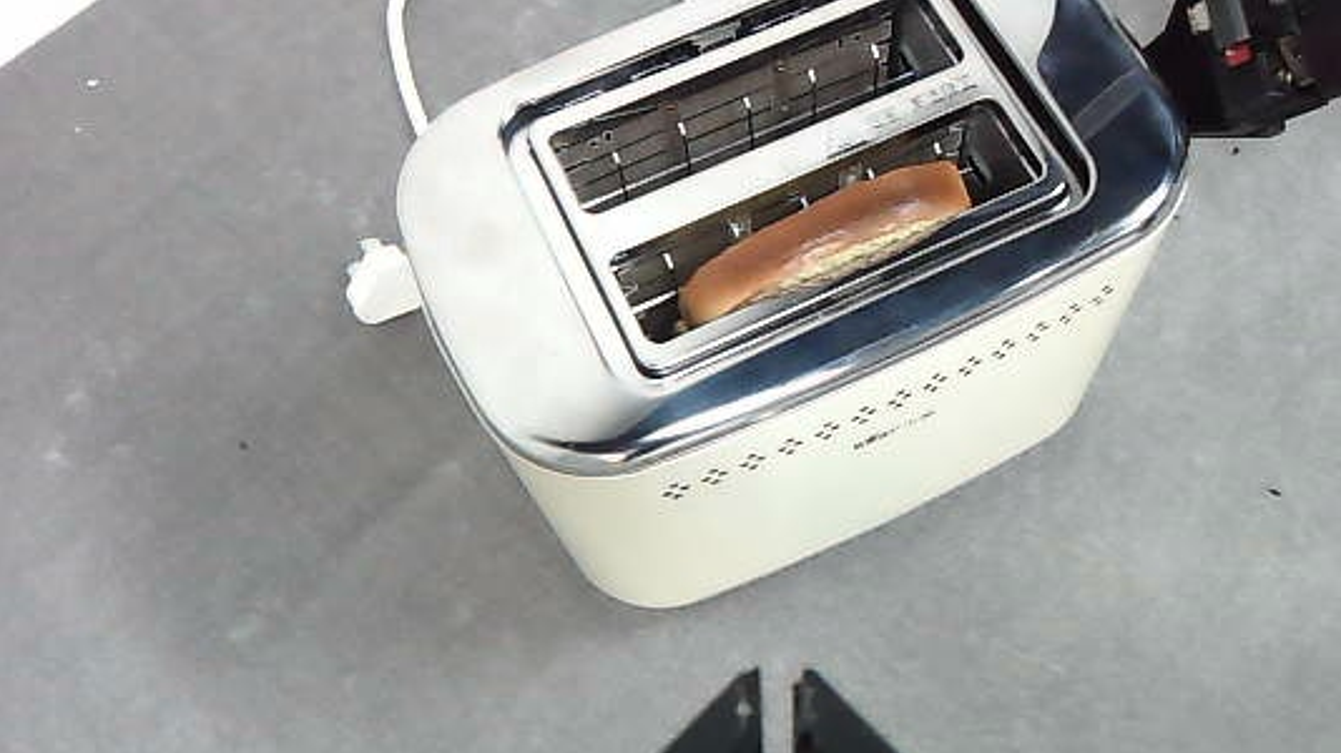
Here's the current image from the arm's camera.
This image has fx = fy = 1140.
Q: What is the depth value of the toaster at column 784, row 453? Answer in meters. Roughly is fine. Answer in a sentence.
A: Measured from the camera, the toaster at column 784, row 453 is 0.38 m away.
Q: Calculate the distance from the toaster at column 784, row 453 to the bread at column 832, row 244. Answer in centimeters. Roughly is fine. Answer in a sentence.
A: From the toaster at column 784, row 453 to the bread at column 832, row 244 it is 7 cm.
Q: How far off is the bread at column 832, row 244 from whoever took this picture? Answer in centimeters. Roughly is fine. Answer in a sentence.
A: The bread at column 832, row 244 lies at roughly 36 cm from the camera.
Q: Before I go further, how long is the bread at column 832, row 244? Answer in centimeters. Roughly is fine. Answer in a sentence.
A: The maximum extent of the bread at column 832, row 244 is roughly 10 cm.
